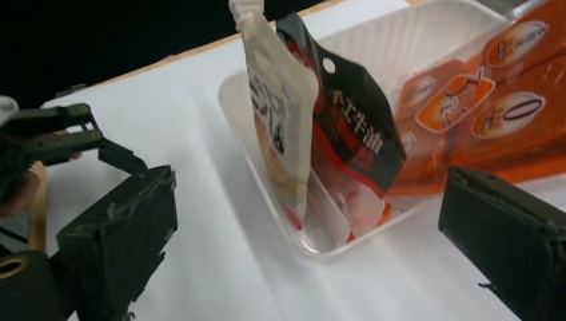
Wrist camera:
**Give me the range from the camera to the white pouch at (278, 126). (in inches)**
6.4 in.

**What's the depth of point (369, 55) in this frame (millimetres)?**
270 mm.

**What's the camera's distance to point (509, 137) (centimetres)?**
15.7 cm.

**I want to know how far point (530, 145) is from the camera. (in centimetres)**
14.9 cm.

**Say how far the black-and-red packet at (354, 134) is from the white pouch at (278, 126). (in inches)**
1.6 in.

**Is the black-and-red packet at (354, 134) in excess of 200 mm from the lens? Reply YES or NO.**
NO.

